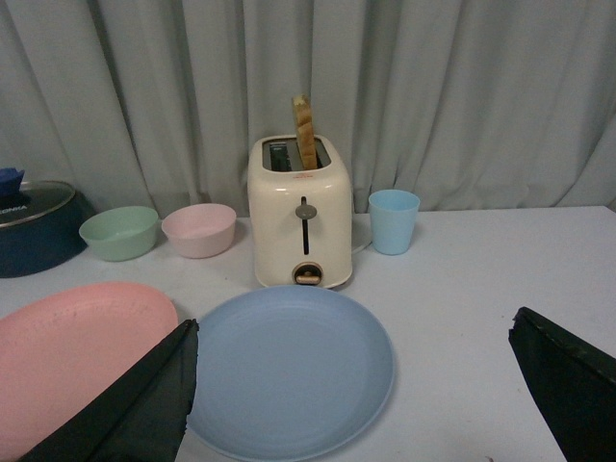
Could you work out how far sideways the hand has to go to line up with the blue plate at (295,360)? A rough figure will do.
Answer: Best guess: 2 centimetres to the left.
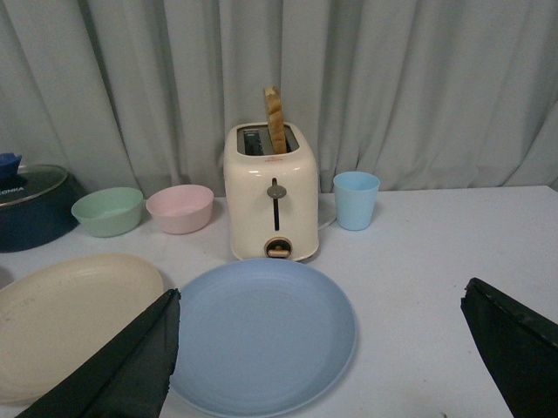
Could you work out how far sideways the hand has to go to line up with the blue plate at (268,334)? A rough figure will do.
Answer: Best guess: 2 centimetres to the left.
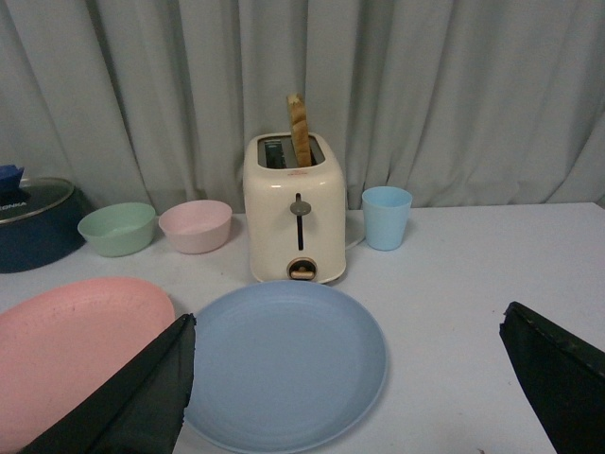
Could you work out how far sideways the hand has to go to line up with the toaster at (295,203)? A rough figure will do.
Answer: Best guess: 2 centimetres to the left.
